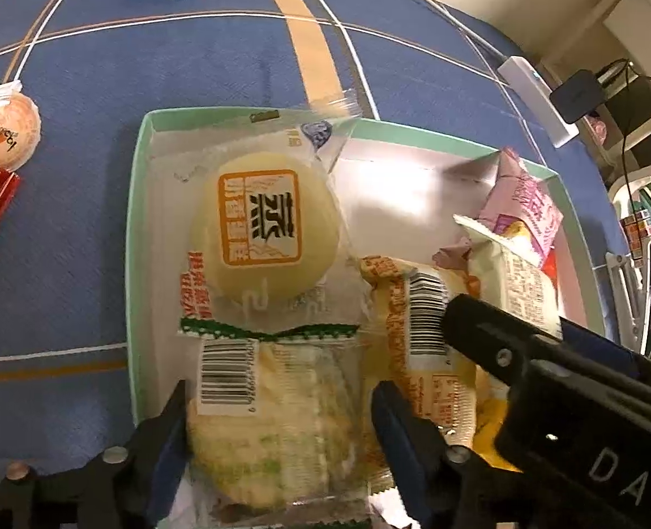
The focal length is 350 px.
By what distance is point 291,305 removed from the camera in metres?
0.116

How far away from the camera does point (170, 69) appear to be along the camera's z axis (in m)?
0.171

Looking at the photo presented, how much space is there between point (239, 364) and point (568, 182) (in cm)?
37.4

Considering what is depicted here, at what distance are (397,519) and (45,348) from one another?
0.585 feet

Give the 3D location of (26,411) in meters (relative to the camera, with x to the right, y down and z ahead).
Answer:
(-0.122, 0.058, 0.094)

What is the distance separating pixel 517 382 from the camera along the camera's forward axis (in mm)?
77

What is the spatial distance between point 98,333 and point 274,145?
0.101 meters

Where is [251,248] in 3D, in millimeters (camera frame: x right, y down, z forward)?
(-23, -5, 106)

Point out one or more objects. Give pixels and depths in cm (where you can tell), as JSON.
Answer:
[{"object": "round yellow cake packet", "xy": [265, 227], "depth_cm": 10.5}, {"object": "clear green-edged pastry packet", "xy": [273, 420]}, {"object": "green-rimmed white tray", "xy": [135, 249], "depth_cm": 10.7}]

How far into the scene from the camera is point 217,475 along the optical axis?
0.082 meters

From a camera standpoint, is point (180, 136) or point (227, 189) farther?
point (180, 136)

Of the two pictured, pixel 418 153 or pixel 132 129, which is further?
pixel 418 153

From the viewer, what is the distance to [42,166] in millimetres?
128

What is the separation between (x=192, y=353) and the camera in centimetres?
10.5

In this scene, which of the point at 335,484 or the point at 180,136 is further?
the point at 180,136

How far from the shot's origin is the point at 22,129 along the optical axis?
0.114m

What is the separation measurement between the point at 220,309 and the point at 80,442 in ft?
0.274

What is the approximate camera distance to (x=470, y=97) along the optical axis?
0.271m
